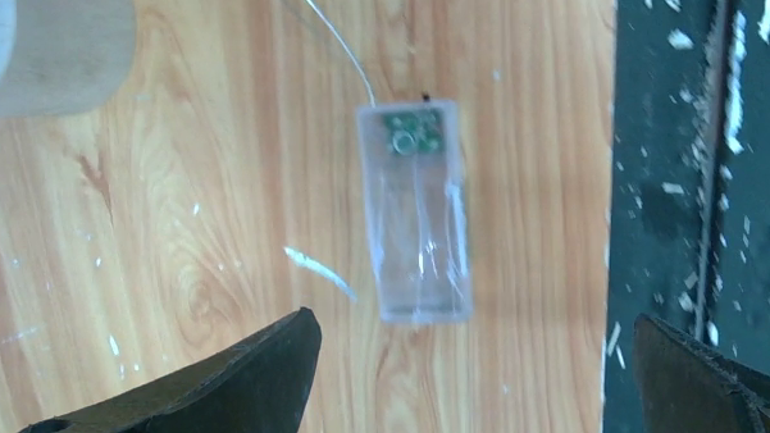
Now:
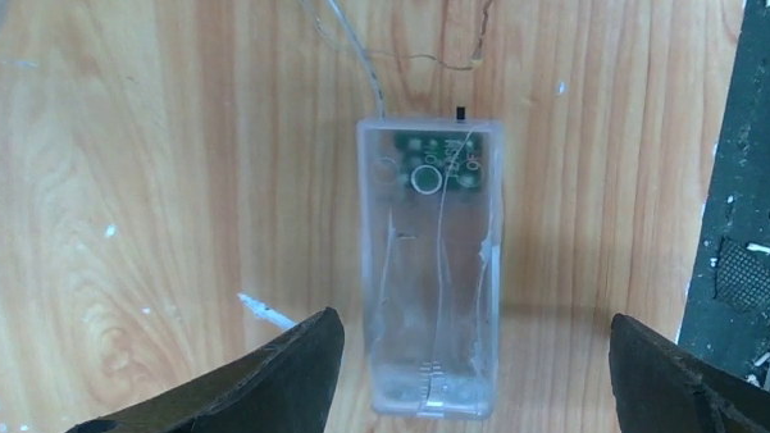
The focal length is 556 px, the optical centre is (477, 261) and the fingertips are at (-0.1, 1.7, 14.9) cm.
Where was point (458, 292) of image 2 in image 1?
[433, 225]
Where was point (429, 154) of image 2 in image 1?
[406, 127]
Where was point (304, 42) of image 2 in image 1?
[320, 63]
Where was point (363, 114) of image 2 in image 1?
[361, 106]
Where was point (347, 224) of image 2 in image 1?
[357, 187]
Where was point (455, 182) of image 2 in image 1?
[425, 145]
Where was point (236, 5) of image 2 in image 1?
[275, 43]
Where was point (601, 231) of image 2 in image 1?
[537, 170]
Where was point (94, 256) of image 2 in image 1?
[185, 229]
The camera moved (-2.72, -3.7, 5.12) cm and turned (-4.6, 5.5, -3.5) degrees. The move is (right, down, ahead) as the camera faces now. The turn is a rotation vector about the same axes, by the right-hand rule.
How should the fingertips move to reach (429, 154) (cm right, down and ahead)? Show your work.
In image 1: (406, 127)
Lens distortion: small
With the camera's turn undone = (406, 127) rotated by (4.6, -5.5, 3.5) degrees = (359, 70)
Parallax in y = 70 - 154 = -84 px
Pixels from centre = 70 - 261 = -191 px
Depth = (focal length * move down - pixels from centre * move ahead) / parallax = (556 * (-3.7) - (-191) * 5.12) / (-84) = (-2057.2 - (-977.92)) / (-84) = -1079.28 / (-84) = 12.8 cm
Right of the camera = (x - centre x) * depth / focal length = (429 - 477) * 12.8 / 556 = -1.1 cm
Down from the camera = (y - centre y) * depth / focal length = (154 - 261) * 12.8 / 556 = -2.5 cm
From the fingertips = (right, down, depth) - fingertips = (-1.1, -2.5, 12.8) - (-0.1, 1.7, 14.9) = (-1.0, -4.2, -2.1) cm
If I closed now, would that point be between the fingertips? no
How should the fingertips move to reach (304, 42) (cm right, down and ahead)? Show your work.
In image 1: (320, 63)
Lens distortion: small
With the camera's turn undone = (320, 63) rotated by (4.6, -5.5, 3.5) degrees = (269, -8)
Parallax in y = -8 - 42 = -50 px
Pixels from centre = -8 - 261 = -269 px
Depth = (focal length * move down - pixels from centre * move ahead) / parallax = (556 * (-3.7) - (-269) * 5.12) / (-50) = (-2057.2 - (-1377.28)) / (-50) = -679.92 / (-50) = 13.6 cm
Right of the camera = (x - centre x) * depth / focal length = (304 - 477) * 13.6 / 556 = -4.2 cm
Down from the camera = (y - centre y) * depth / focal length = (42 - 261) * 13.6 / 556 = -5.4 cm
From the fingertips = (right, down, depth) - fingertips = (-4.2, -5.4, 13.6) - (-0.1, 1.7, 14.9) = (-4.1, -7.1, -1.3) cm
If I closed now, would that point be between the fingertips? no
